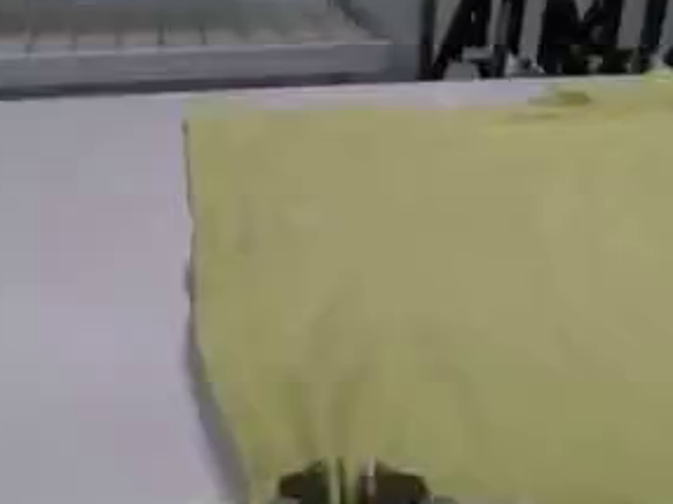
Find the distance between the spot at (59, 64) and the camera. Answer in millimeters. roughly 978mm
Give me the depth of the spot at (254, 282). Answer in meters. roughly 0.346m
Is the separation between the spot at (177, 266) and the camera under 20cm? no
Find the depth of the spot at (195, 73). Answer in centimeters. roughly 101.6cm
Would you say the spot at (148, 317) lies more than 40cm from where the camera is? no
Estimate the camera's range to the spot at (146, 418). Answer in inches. roughly 10.3in
